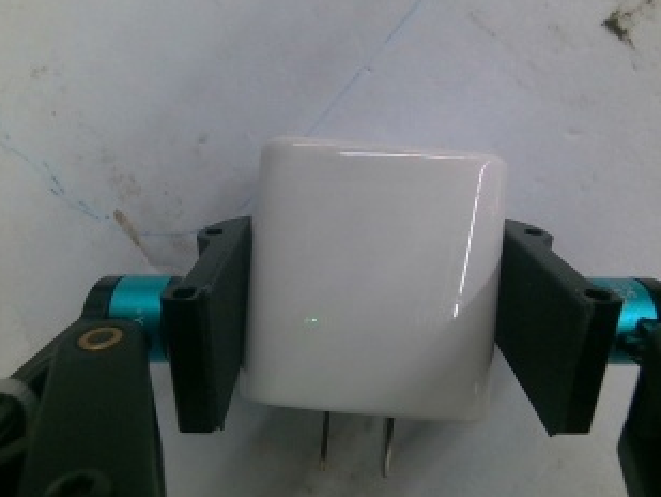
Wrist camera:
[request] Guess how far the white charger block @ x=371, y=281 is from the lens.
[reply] The white charger block @ x=371, y=281 sits about 7.9 centimetres away.
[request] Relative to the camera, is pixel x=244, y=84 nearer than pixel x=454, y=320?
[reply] No
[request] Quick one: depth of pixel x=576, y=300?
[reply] Estimated at 6.7 centimetres.
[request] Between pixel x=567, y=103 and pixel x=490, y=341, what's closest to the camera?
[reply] The nearer one is pixel x=490, y=341.
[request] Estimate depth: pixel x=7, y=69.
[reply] Somewhere near 11.3 centimetres.
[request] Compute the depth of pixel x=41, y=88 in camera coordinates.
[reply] That's 11.3 centimetres.
